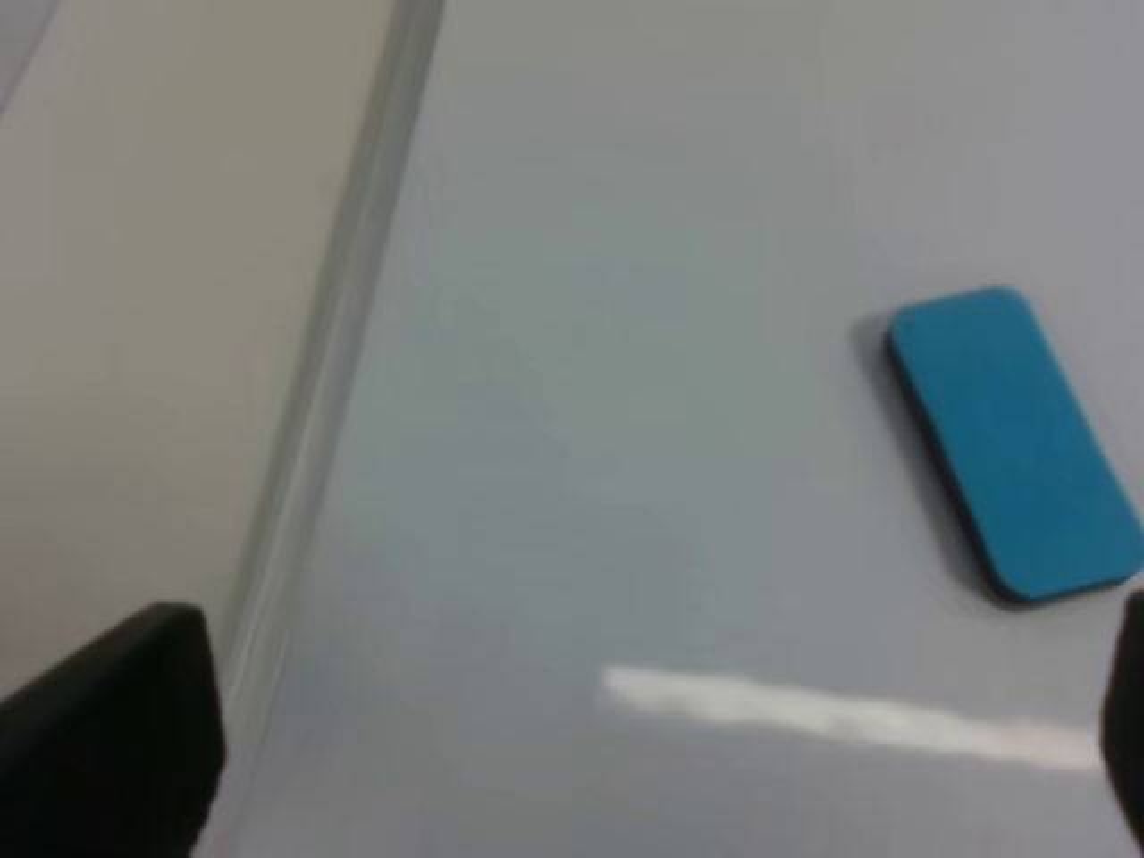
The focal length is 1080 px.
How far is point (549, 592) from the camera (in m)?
0.377
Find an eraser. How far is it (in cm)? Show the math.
Location: (1014, 442)
Edges: (946, 297), (1080, 592)
Span in pixels = sqrt((1080 - 946)^2 + (592 - 297)^2) = 324 px
True span: about 11.3 cm
Distance = focal length * true span / span in pixels = 1080 * 11.3 / 324 = 37.7 cm
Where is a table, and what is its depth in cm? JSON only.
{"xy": [161, 269], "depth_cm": 45.9}
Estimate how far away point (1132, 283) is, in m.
0.412
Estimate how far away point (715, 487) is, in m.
0.393
